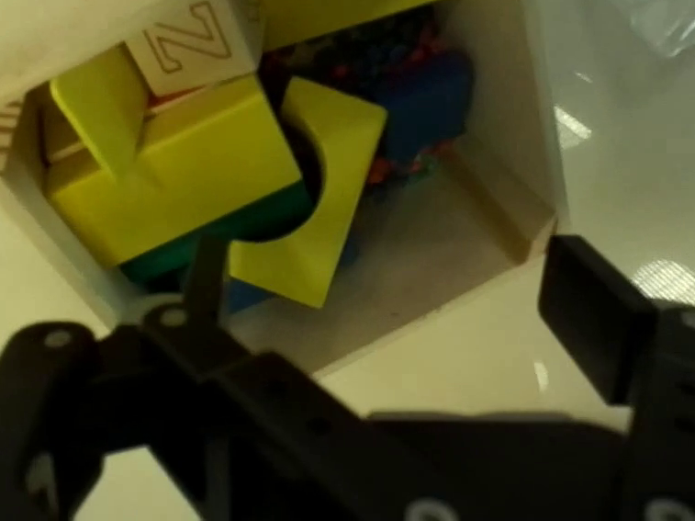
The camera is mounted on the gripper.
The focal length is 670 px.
1. How far should the jaws open to grab the slimmer yellow block at (216,161)? (Unit: cm)
Roughly 3cm
2. Camera distance of the blue block at (424,99)? (Unit: cm)
Roughly 20cm
3. Measure longest side of the slimmer yellow block at (216,161). (Unit: cm)
Roughly 6cm
4. How far away does the slimmer yellow block at (216,161) sit from the point where this was shot? (Unit: cm)
Roughly 17cm
5. Let me check the distance from the slimmer yellow block at (216,161) to the blue block at (424,99). (Unit: cm)
Roughly 7cm
